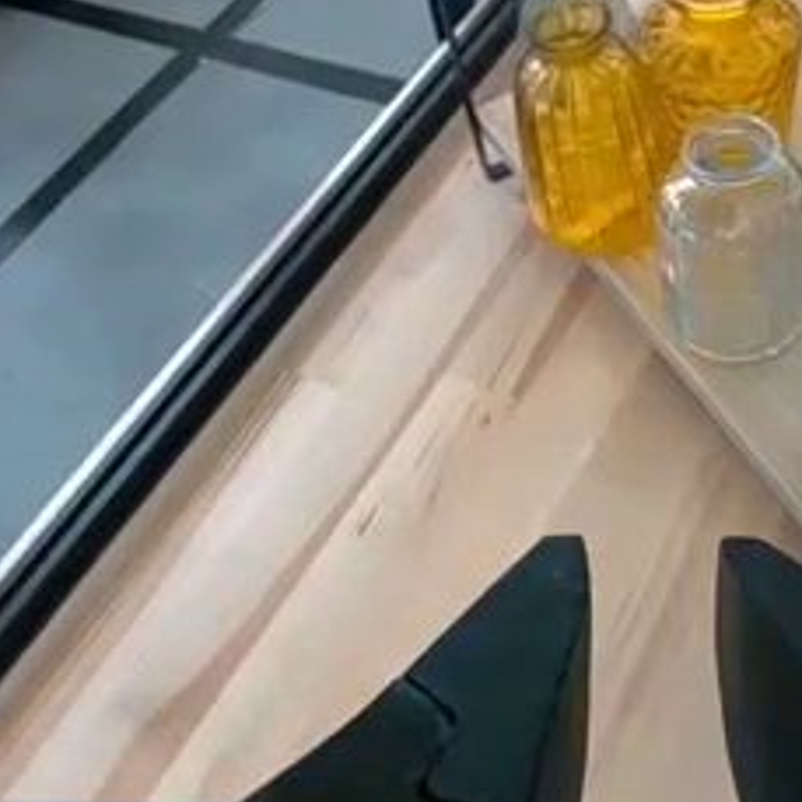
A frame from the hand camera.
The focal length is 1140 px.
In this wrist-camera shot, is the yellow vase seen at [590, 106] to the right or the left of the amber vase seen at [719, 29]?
left
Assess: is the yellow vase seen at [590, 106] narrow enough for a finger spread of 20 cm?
yes
